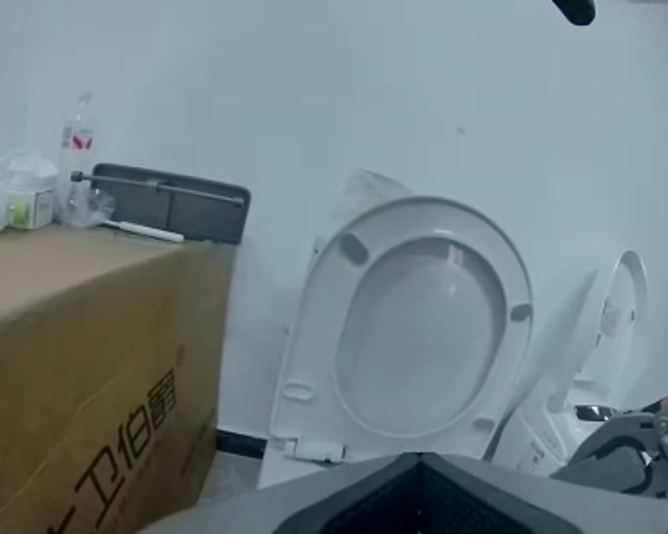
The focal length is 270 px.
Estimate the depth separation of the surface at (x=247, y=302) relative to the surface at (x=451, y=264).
0.306 metres

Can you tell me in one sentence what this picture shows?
A raised white toilet seat and lid stand against a pale wall, with a big brown carton on the left, another white fixture on the right, and part of a gripper at the bottom.

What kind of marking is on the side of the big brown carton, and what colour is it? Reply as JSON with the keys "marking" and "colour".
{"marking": "large printed Chinese characters", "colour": "black"}

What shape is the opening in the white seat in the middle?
It is a rounded oval.

